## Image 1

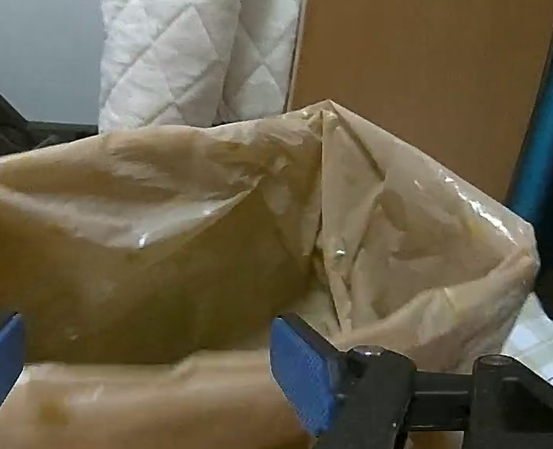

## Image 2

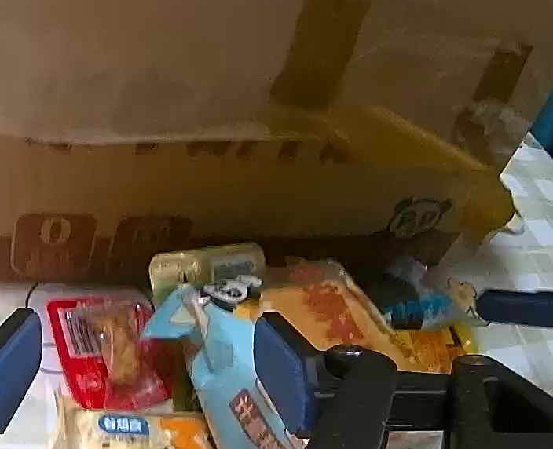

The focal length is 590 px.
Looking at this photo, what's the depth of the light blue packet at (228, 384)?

Approximately 20.0 cm.

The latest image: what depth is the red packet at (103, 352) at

Approximately 23.4 cm.

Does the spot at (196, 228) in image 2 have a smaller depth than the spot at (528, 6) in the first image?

Yep.

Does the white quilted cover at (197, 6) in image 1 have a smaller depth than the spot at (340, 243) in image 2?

Nope.

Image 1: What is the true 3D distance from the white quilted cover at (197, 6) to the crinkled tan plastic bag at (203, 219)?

Approximately 43.9 cm.

